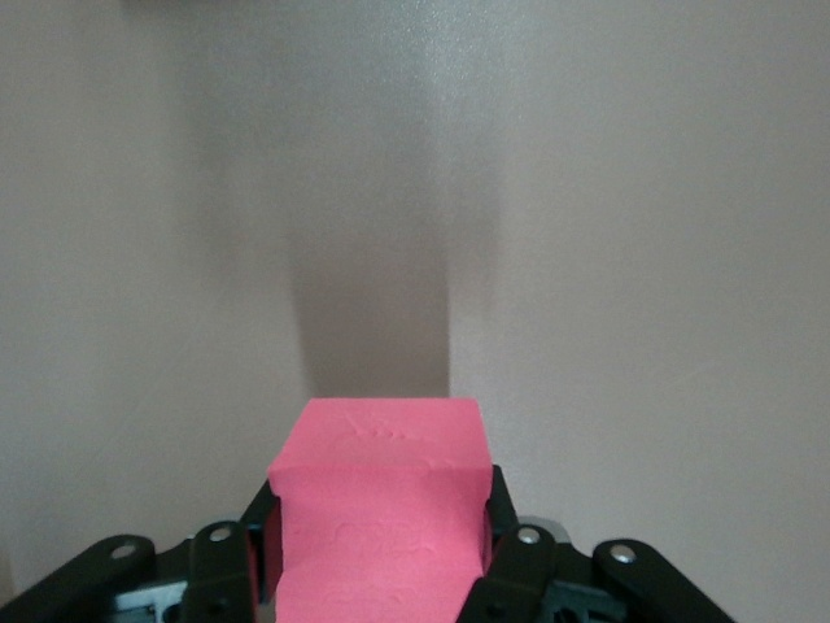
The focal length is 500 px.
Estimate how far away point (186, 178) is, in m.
0.226
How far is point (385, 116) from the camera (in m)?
0.223
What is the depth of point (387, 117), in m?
0.223
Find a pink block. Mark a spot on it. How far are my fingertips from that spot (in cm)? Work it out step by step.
Where the fingertips would meet: at (387, 507), depth ≈ 16.4 cm
Pink block: at (381, 479), depth ≈ 12.8 cm
Ahead = object depth - fingertip depth = 12.8 - 16.4 = -3.6 cm
Right of the fingertips ≈ 0.1 cm
Down from the fingertips ≈ -2.1 cm
Total distance = √(ahead² + right² + down²) = √((-3.6)² + 0.1² + (-2.1)²) = 4.2 cm
